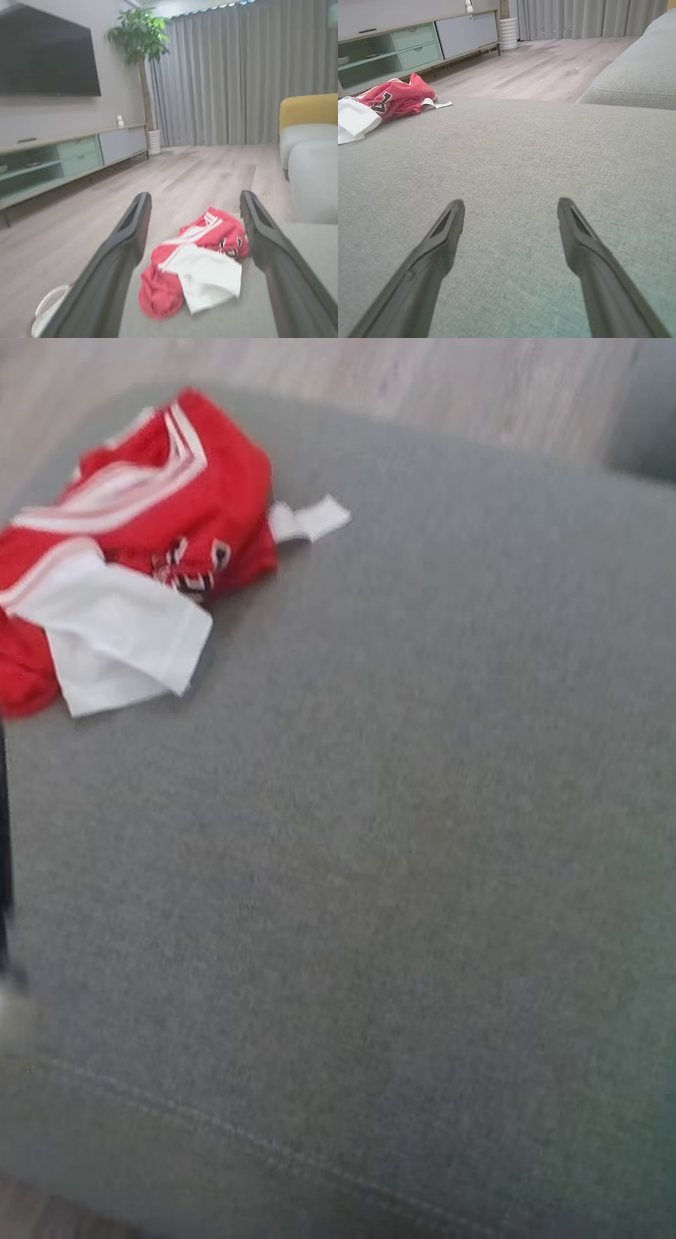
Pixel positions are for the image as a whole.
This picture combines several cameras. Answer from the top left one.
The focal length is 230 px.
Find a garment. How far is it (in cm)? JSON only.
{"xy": [196, 265], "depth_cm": 34.7}
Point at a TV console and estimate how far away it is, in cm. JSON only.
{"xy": [47, 162], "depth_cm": 182.9}
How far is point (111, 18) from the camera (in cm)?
300.7
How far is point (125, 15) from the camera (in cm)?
305.8
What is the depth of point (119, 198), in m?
1.889
